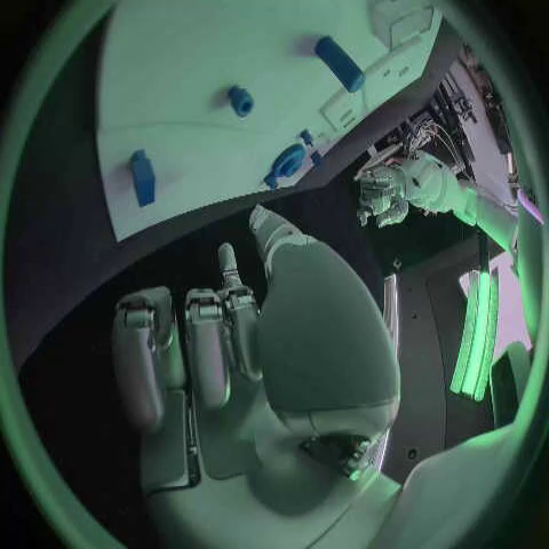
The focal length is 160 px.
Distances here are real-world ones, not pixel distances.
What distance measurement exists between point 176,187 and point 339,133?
11.80 inches

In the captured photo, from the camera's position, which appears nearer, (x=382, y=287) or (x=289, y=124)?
(x=289, y=124)

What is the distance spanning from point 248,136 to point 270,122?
0.025 meters

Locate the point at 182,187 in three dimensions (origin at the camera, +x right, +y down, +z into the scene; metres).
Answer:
(-0.088, -0.070, 0.130)

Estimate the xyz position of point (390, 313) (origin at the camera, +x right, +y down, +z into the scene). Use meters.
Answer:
(1.630, 0.430, 1.677)

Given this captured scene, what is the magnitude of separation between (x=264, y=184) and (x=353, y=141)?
0.980 feet

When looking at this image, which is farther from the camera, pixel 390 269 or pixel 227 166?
pixel 390 269

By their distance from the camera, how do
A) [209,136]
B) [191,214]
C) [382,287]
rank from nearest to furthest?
[209,136], [191,214], [382,287]

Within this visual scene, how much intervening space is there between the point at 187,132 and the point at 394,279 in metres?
2.827

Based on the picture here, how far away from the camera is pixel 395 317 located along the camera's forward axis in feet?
5.247

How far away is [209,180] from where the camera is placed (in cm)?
15.4

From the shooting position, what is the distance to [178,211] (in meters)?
0.161

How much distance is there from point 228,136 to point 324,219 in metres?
1.427

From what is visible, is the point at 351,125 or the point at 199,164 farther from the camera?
the point at 351,125

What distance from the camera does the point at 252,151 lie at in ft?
0.514

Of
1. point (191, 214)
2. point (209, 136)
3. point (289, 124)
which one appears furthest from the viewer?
point (191, 214)

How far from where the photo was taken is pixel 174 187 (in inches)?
4.78

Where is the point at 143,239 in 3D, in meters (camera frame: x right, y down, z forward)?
(-0.165, -0.036, 0.159)

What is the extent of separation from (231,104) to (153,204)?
0.352ft

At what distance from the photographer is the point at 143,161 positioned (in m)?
0.069

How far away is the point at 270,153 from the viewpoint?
187mm

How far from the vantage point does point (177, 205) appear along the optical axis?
0.150 metres

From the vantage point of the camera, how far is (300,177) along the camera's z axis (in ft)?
1.202
